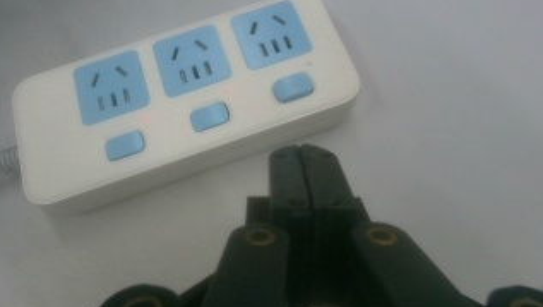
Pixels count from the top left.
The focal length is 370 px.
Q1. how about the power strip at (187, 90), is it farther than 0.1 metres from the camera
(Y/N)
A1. Y

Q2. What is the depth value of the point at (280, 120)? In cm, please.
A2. roughly 17.3 centimetres

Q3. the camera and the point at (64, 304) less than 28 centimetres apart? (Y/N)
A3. Y

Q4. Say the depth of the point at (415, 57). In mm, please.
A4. roughly 214 millimetres

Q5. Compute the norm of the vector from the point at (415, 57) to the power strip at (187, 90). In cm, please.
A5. roughly 13.0 centimetres

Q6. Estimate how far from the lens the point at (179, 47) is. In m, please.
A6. roughly 0.187 metres

